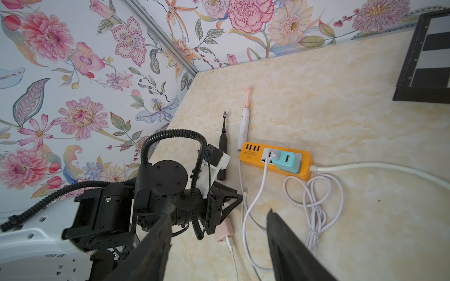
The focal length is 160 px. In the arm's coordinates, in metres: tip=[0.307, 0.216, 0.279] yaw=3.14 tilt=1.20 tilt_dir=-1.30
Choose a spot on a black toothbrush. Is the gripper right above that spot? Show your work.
Black toothbrush: at (223, 140)
Spot straight below the gripper: (309, 250)
Error right in the image ~ -0.152 m
Error up in the image ~ 0.260 m
Image right, in the arm's axes = (cos(yaw), sin(yaw)) = (cos(3.14), sin(3.14)) = (-1.000, 0.002)
Image up, in the arm's axes = (-sin(yaw), cos(yaw)) = (-0.002, -1.000)
Move = error right * image right + error up * image up = -0.152 * (-1.000, 0.002) + 0.260 * (-0.002, -1.000) = (0.151, -0.260) m
Goal = tip + move = (0.307, 0.216) + (0.151, -0.260) = (0.458, -0.044) m
Distance to move = sqrt(0.151**2 + (-0.260)**2) = 0.301 m
Lined up (within 0.02 m)? 0.301 >= 0.02, so no
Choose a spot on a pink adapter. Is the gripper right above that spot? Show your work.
Pink adapter: at (224, 231)
Spot straight below the gripper: (309, 250)
Error right in the image ~ -0.162 m
Error up in the image ~ 0.037 m
Image right, in the arm's axes = (cos(yaw), sin(yaw)) = (cos(3.14), sin(3.14)) = (-1.000, 0.002)
Image up, in the arm's axes = (-sin(yaw), cos(yaw)) = (-0.002, -1.000)
Move = error right * image right + error up * image up = -0.162 * (-1.000, 0.002) + 0.037 * (-0.002, -1.000) = (0.162, -0.037) m
Goal = tip + move = (0.307, 0.216) + (0.162, -0.037) = (0.469, 0.179) m
Distance to move = sqrt(0.162**2 + (-0.037)**2) = 0.166 m
Lined up (within 0.02 m)? 0.166 >= 0.02, so no
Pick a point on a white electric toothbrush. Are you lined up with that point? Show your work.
White electric toothbrush: at (244, 126)
Spot straight below the gripper: (309, 250)
Error right in the image ~ -0.080 m
Error up in the image ~ 0.275 m
Image right, in the arm's axes = (cos(yaw), sin(yaw)) = (cos(3.14), sin(3.14)) = (-1.000, 0.002)
Image up, in the arm's axes = (-sin(yaw), cos(yaw)) = (-0.002, -1.000)
Move = error right * image right + error up * image up = -0.080 * (-1.000, 0.002) + 0.275 * (-0.002, -1.000) = (0.079, -0.275) m
Goal = tip + move = (0.307, 0.216) + (0.079, -0.275) = (0.386, -0.059) m
Distance to move = sqrt(0.079**2 + (-0.275)**2) = 0.286 m
Lined up (within 0.02 m)? 0.286 >= 0.02, so no
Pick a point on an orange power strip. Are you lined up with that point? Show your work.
Orange power strip: at (305, 158)
Spot straight below the gripper: (309, 250)
Error right in the image ~ 0.042 m, ignoring height (the point only appears left of the landing spot because of the viewpoint)
Error up in the image ~ 0.137 m
Image right, in the arm's axes = (cos(yaw), sin(yaw)) = (cos(3.14), sin(3.14)) = (-1.000, 0.002)
Image up, in the arm's axes = (-sin(yaw), cos(yaw)) = (-0.002, -1.000)
Move = error right * image right + error up * image up = 0.042 * (-1.000, 0.002) + 0.137 * (-0.002, -1.000) = (-0.042, -0.137) m
Goal = tip + move = (0.307, 0.216) + (-0.042, -0.137) = (0.265, 0.079) m
Distance to move = sqrt((-0.042)**2 + (-0.137)**2) = 0.143 m
Lined up (within 0.02 m)? 0.143 >= 0.02, so no
